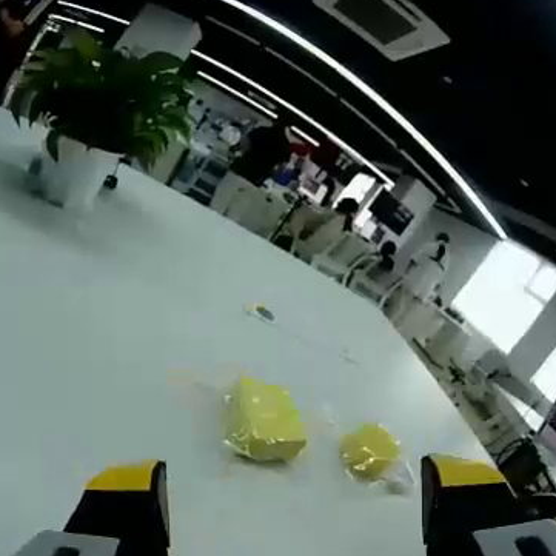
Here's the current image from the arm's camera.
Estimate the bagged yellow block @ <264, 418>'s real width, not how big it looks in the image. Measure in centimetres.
8.0 cm
